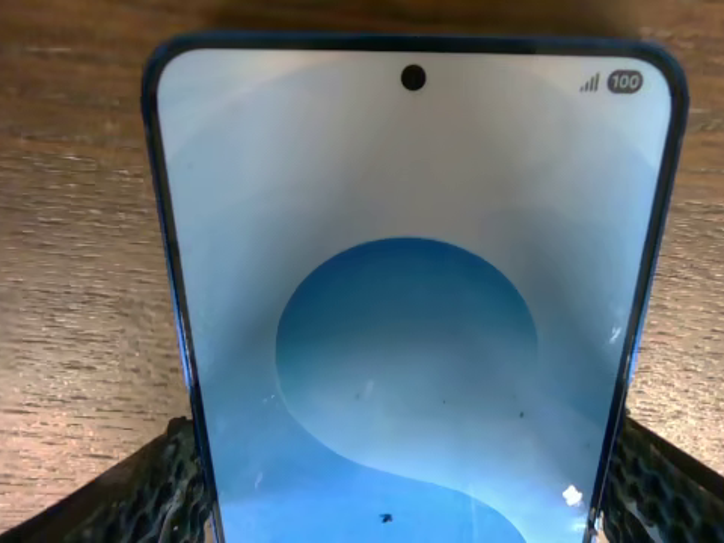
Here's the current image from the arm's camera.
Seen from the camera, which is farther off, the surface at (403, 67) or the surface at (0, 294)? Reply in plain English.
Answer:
The surface at (0, 294) is farther.
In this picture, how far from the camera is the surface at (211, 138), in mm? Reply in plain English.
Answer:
The surface at (211, 138) sits about 66 millimeters away.
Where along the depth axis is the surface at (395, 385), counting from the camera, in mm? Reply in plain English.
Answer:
Roughly 77 millimeters.
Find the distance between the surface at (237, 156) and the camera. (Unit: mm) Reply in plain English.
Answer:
Around 66 millimeters.
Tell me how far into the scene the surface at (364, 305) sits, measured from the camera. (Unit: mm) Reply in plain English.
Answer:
Looks like 73 millimeters.
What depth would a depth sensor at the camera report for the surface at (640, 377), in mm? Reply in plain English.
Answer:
Maybe 89 millimeters.
